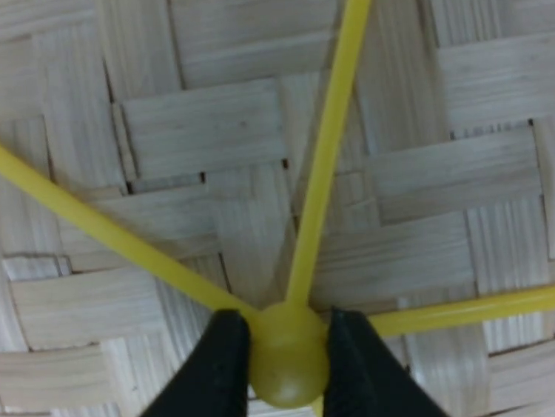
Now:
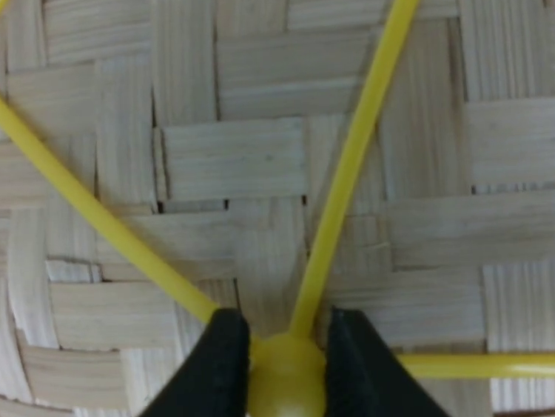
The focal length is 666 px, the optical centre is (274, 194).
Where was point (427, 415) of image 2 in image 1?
on the gripper
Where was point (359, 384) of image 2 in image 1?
on the gripper
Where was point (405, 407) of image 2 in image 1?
on the gripper
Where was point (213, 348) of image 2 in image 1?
on the gripper
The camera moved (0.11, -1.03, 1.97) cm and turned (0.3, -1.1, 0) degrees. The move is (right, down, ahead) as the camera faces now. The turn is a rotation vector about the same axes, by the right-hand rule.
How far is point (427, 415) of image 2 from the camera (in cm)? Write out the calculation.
In image 1: it moves with the camera, so can't triangulate
Depth ≈ 8.2 cm
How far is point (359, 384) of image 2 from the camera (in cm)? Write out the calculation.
In image 1: it moves with the camera, so can't triangulate
Depth ≈ 9.0 cm
